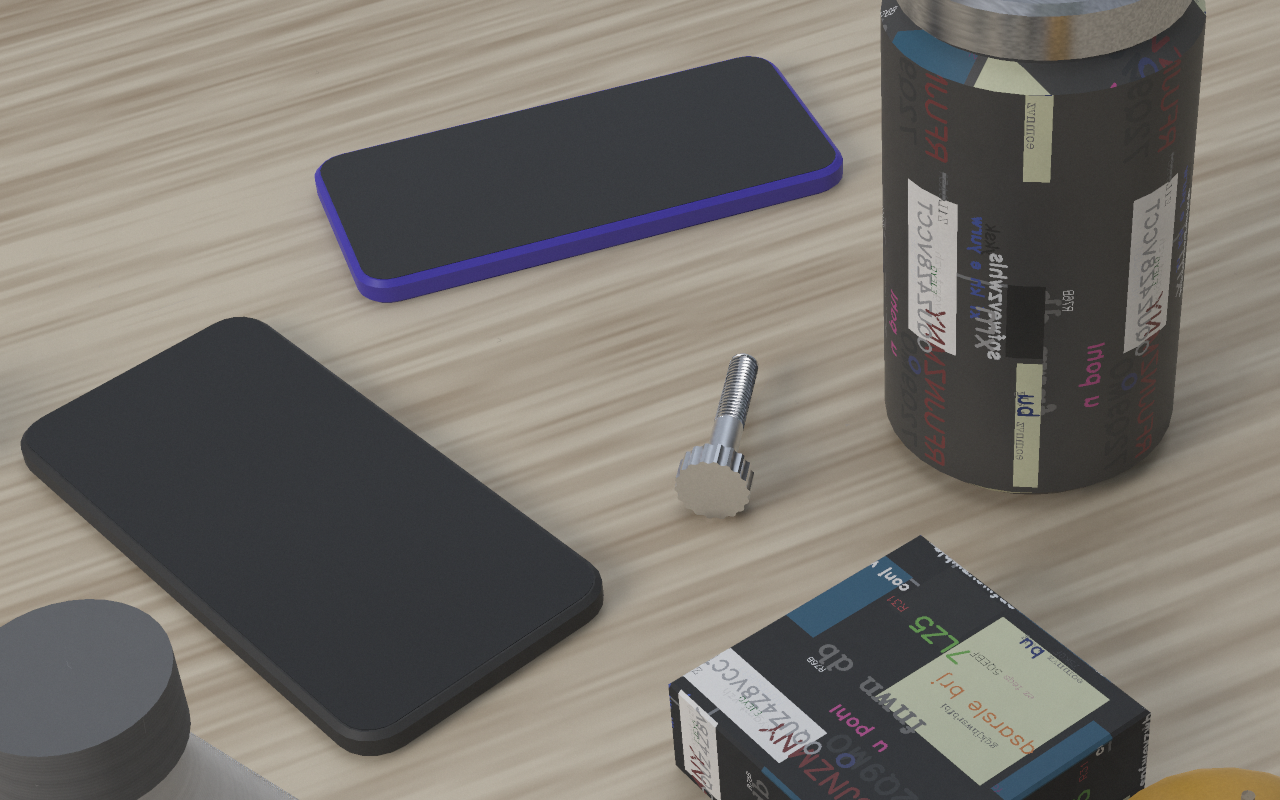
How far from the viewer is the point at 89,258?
0.731 meters

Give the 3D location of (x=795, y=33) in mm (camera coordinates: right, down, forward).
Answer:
(50, -118, 800)

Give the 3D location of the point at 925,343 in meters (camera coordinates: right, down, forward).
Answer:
(0.069, -0.014, 0.601)

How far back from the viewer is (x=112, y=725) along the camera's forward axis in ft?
1.093

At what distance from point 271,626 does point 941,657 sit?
163 mm

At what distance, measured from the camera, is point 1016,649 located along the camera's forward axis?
0.543 m

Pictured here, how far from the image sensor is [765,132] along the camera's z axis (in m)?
0.742

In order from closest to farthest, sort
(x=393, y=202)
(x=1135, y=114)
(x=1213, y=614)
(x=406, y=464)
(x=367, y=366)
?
(x=1135, y=114) < (x=1213, y=614) < (x=406, y=464) < (x=367, y=366) < (x=393, y=202)

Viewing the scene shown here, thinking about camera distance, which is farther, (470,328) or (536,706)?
(470,328)

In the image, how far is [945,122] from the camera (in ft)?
1.822

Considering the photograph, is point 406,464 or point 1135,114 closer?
point 1135,114

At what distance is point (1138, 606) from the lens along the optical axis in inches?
23.21

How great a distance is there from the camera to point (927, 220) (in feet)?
1.894

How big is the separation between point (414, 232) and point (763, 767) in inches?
9.75

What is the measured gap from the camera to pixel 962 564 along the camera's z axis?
605 millimetres

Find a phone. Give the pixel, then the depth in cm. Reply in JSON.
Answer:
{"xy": [313, 532], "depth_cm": 61.9}

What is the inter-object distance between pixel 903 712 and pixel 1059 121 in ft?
0.439

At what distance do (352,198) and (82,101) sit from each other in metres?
0.123
